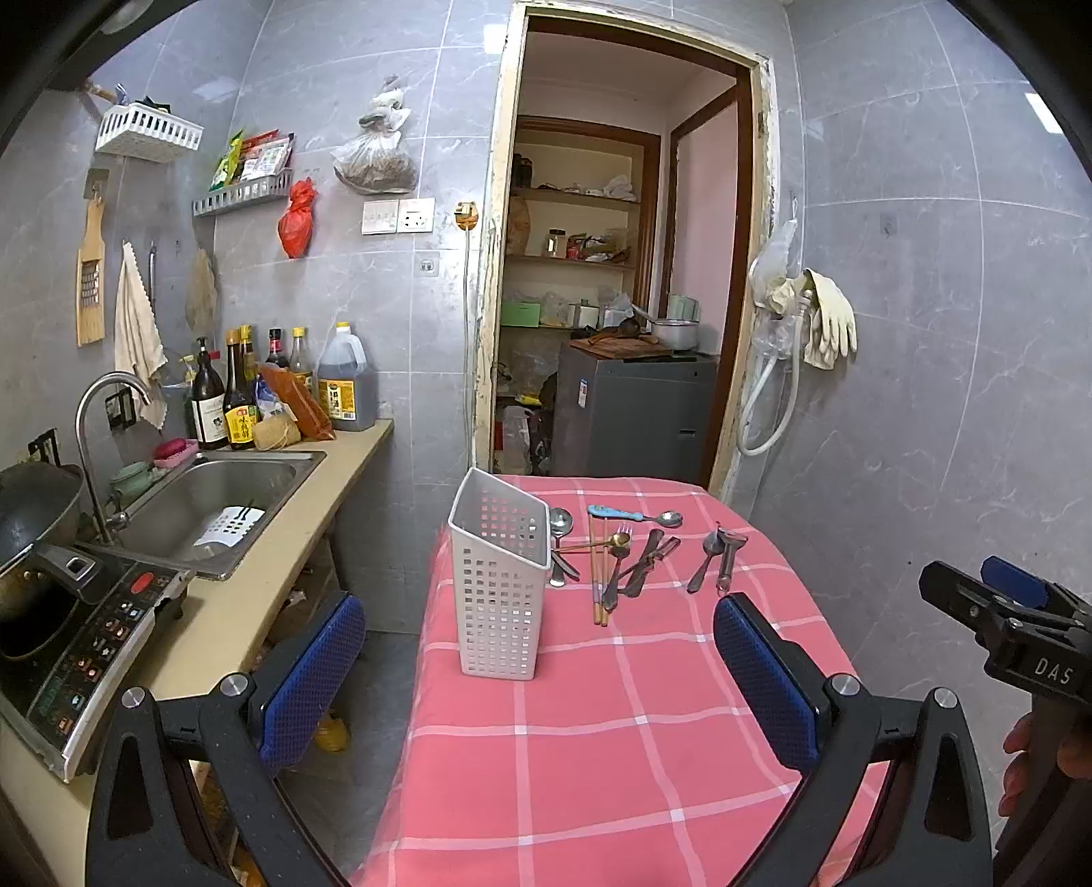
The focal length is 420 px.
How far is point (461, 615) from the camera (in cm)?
33.0
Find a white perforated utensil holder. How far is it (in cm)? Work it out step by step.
Location: (498, 525)
Endpoints: (497, 477), (503, 677)
Size in pixels = √((503 − 497)² + (677 − 477)²) = 200 px
True size ≈ 19.0 cm
Depth = focal length × true size / size in pixels = 420 × 19.0 / 200 = 39.9 cm
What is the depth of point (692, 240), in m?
1.59
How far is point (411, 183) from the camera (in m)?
0.74
